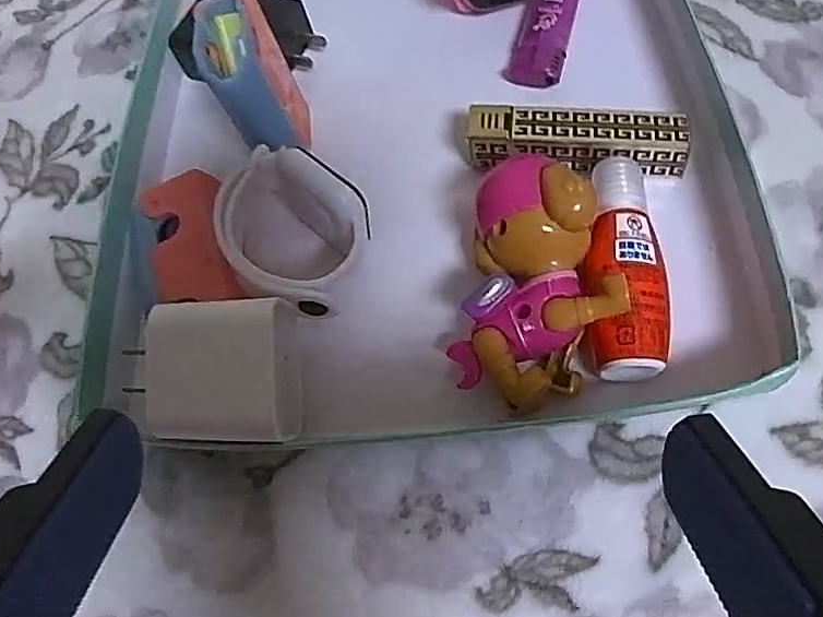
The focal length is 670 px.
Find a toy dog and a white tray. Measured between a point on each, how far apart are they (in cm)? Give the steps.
Toy dog: at (533, 309), depth ≈ 19.3 cm
White tray: at (398, 78), depth ≈ 28.0 cm
Offset in the image plane ≈ 9.5 cm
Depth offset = 28.0 − 19.3 = 8.7 cm
Total distance = √(offset in the image plane² + depth offset²) = √(9.5² + 8.7²) = 12.9 cm
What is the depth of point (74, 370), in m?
0.245
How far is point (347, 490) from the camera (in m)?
0.204
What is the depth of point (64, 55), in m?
0.346
